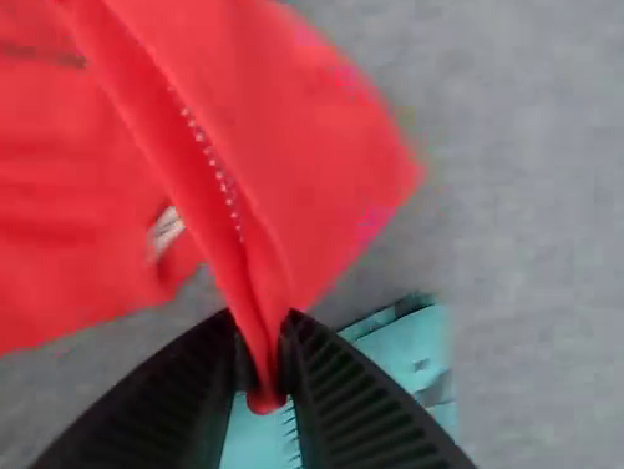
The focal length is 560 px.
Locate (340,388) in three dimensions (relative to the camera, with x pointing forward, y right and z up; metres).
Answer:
(0.104, 0.005, -0.028)

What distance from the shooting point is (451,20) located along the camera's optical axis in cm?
30.5

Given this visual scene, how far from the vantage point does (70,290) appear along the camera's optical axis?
0.223m

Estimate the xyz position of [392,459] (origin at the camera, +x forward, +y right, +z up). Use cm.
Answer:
(8.6, 1.2, -3.4)

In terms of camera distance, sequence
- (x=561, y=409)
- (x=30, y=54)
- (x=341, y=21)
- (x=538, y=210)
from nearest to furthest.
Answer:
(x=30, y=54) < (x=341, y=21) < (x=538, y=210) < (x=561, y=409)

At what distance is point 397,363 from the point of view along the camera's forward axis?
0.316 m

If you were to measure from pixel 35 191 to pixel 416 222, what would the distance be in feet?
0.654

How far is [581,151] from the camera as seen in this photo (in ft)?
1.238

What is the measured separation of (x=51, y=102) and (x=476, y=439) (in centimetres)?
33.6

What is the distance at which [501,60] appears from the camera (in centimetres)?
32.8

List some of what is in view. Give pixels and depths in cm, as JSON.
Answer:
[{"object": "white label", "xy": [162, 230], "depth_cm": 22.4}]

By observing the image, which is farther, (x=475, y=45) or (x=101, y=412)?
(x=475, y=45)

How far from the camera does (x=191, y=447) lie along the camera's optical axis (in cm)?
8.9

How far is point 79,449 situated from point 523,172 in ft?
1.076

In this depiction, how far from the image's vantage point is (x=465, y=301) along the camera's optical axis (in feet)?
1.164

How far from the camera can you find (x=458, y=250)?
13.50 inches

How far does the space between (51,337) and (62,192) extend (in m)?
0.067

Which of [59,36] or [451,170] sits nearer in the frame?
[59,36]
